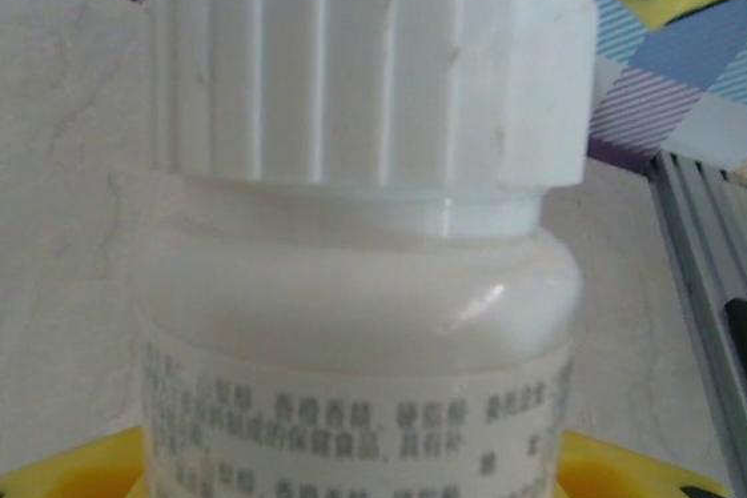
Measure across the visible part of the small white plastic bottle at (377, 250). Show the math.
Real size ≈ 4.6 cm
Edges: (149, 242), (571, 257)
Apparent size = √((571 - 149)² + (257 - 242)²) = 422 px
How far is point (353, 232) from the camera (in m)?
0.049
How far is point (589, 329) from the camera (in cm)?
38.4
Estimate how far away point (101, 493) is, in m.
0.069
